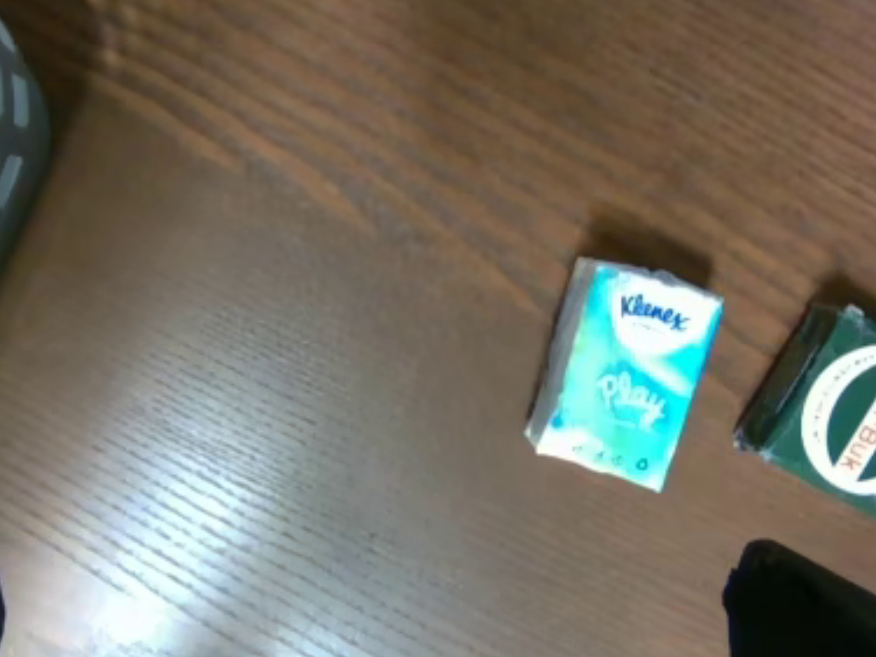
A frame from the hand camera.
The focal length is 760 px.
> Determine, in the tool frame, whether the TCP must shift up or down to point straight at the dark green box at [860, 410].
down
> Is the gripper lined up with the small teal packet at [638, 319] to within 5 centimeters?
no
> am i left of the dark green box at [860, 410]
yes
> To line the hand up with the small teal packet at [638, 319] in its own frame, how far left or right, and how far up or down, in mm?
102 millimeters right, then 49 millimeters down
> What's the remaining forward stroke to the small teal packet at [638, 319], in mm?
175 millimeters
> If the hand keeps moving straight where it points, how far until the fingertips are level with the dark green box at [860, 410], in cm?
16.4 centimeters
